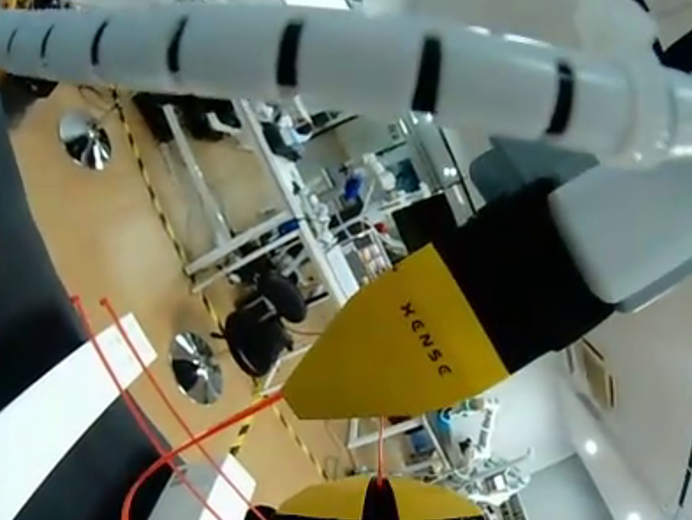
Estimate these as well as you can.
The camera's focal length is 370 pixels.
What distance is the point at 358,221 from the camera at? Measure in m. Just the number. 2.96
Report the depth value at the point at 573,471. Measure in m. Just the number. 4.54
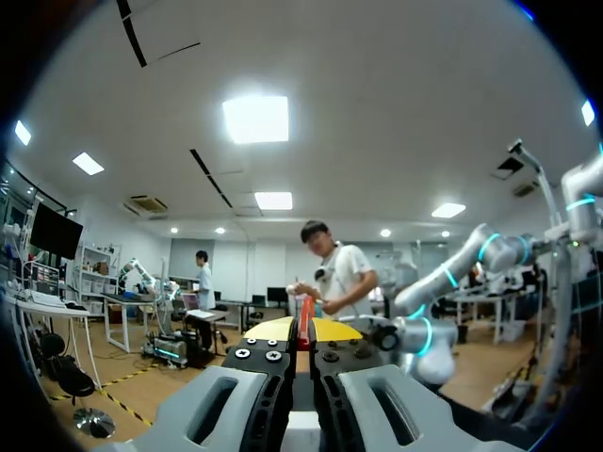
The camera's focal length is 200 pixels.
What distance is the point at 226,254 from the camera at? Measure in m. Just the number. 5.45
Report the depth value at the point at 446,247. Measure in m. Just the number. 5.22
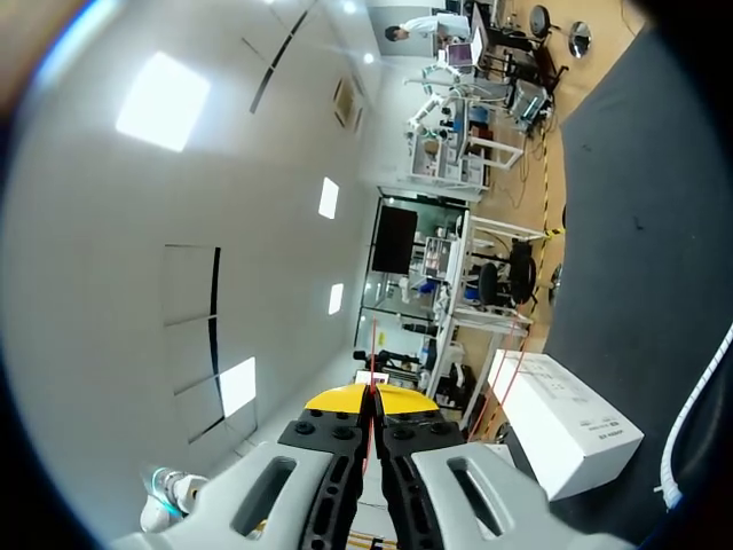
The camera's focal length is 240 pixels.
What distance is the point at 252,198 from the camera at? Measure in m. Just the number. 2.01
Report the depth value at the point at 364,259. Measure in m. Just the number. 5.95
